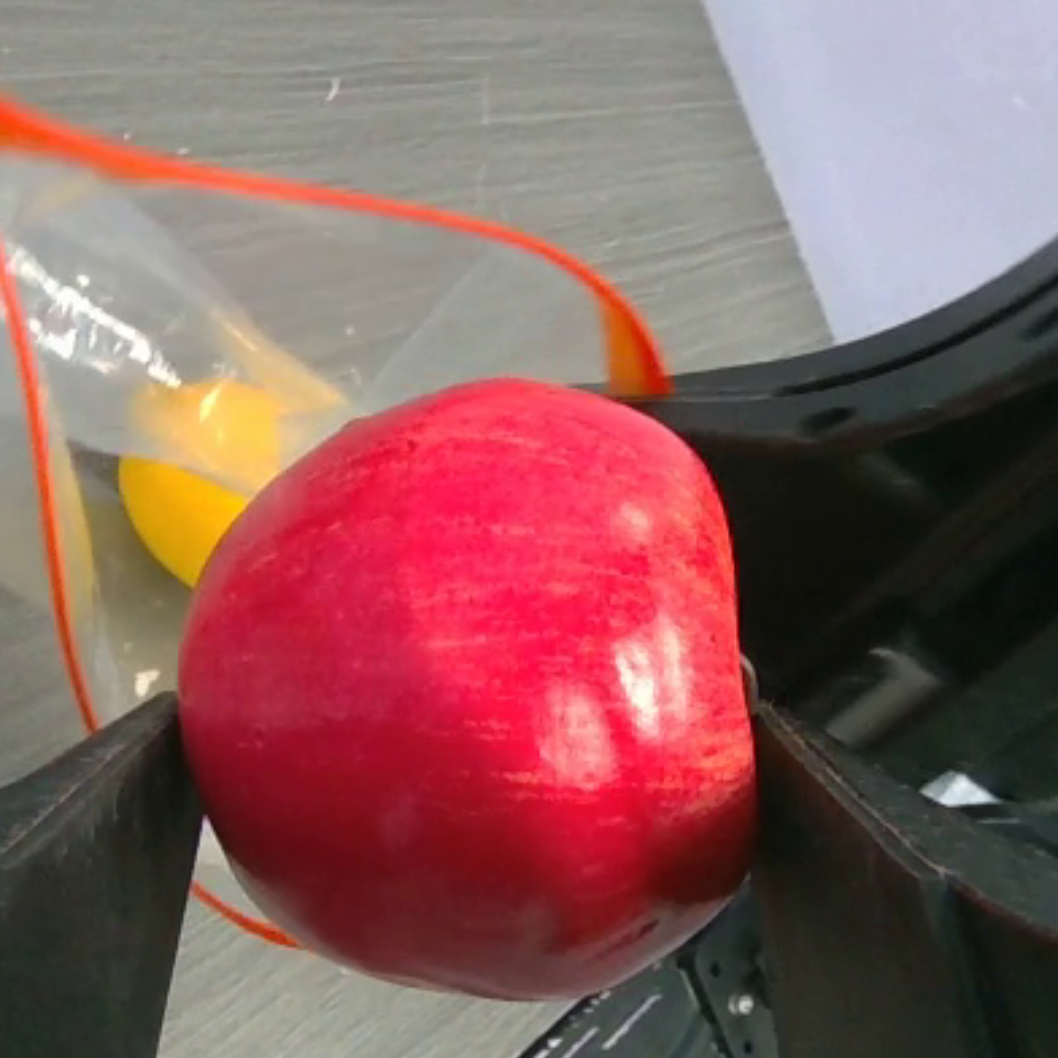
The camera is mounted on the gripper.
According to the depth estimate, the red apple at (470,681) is 0.110 m from the camera.
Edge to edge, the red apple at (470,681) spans 0.066 m.
